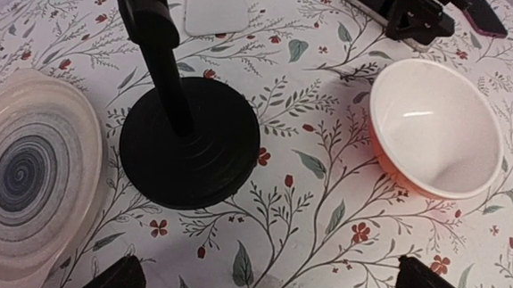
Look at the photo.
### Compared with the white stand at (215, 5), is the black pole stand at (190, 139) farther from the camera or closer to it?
Closer.

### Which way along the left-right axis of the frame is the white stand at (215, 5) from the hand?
Left.

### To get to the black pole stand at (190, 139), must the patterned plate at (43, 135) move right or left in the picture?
Right.

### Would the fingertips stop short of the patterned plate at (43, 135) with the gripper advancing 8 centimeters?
Yes.

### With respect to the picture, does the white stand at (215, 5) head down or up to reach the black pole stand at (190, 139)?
Down.

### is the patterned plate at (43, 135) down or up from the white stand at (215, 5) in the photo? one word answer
Down.

